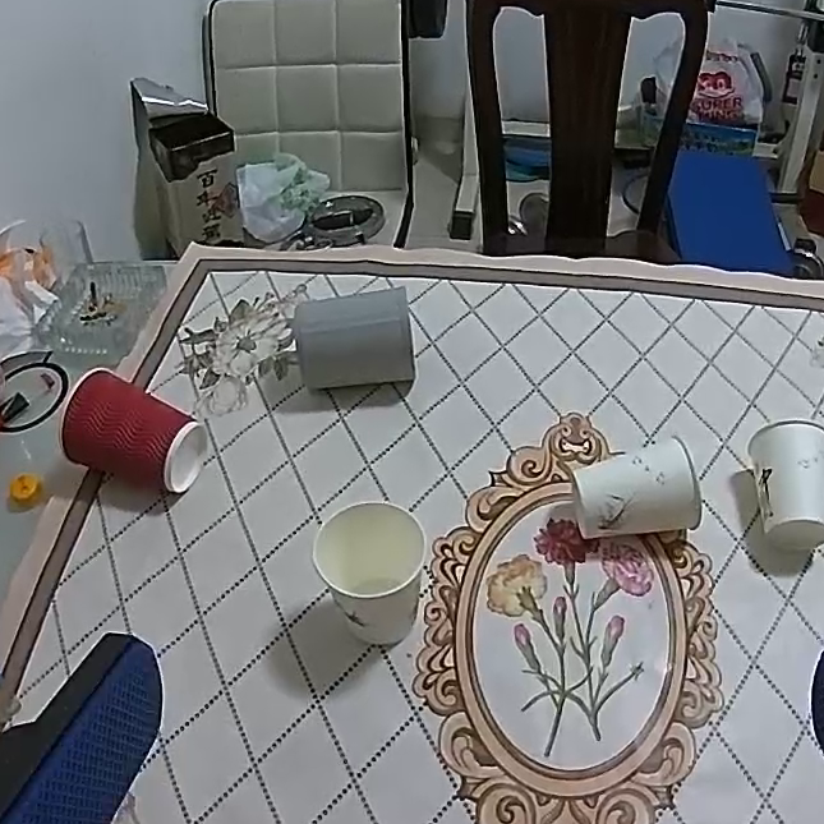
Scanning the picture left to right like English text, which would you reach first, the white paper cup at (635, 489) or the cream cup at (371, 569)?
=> The cream cup
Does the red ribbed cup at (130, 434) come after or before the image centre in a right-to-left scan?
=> After
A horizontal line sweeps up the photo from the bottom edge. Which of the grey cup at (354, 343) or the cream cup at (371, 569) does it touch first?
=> The cream cup
